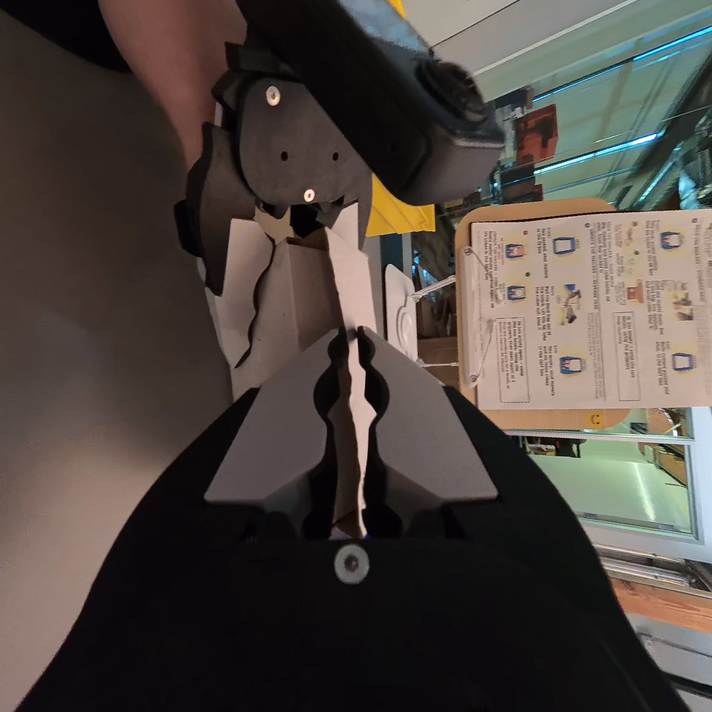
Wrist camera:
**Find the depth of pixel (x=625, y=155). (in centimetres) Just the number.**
426.1

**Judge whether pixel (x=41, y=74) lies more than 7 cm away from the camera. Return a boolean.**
true

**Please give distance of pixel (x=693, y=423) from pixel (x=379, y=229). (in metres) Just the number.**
4.173

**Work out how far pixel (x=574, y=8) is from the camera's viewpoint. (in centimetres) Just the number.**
220.3

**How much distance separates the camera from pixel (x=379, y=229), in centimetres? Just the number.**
43.1

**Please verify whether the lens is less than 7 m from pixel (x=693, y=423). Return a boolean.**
true

